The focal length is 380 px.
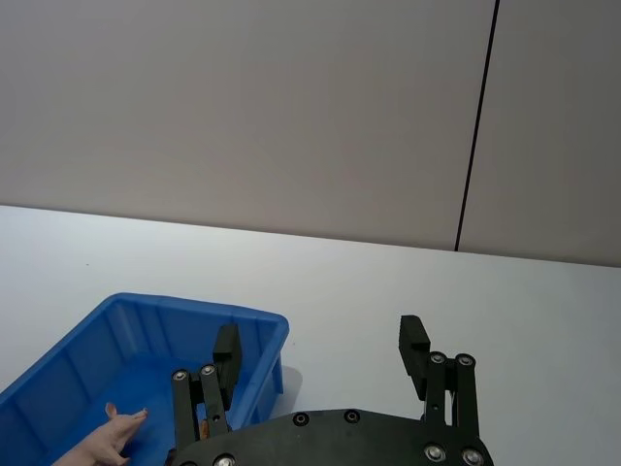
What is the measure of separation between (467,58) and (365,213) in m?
0.231

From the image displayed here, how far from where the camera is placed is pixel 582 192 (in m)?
0.465

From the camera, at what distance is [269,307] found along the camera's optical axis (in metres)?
0.448

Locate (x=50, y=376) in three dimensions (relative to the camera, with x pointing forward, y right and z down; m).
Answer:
(0.293, -0.200, 0.111)

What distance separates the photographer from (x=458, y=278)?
48.3 cm

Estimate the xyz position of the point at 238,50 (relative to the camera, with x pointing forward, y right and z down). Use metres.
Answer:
(0.486, -0.091, -0.234)

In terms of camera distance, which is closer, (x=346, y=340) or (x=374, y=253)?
(x=346, y=340)

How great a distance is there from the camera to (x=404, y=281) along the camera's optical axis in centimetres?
48.1

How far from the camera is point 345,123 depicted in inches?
19.59

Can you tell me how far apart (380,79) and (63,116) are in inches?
19.43

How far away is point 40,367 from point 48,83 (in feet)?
1.570

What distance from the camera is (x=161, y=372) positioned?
0.363 metres

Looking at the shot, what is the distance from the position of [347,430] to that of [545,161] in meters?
0.475

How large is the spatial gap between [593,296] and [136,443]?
501mm

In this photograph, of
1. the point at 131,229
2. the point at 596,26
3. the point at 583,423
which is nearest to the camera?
the point at 583,423

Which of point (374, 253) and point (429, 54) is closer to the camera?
point (429, 54)

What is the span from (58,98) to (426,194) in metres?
0.570

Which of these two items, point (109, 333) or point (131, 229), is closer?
point (109, 333)

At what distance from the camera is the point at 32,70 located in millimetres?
570

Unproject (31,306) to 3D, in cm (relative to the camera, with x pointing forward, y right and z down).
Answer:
(46.2, -33.9, 8.9)

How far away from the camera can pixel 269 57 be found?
18.95 inches

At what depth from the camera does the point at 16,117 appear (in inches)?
24.39

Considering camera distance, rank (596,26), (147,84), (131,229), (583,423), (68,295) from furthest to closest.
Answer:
(131,229)
(147,84)
(68,295)
(596,26)
(583,423)
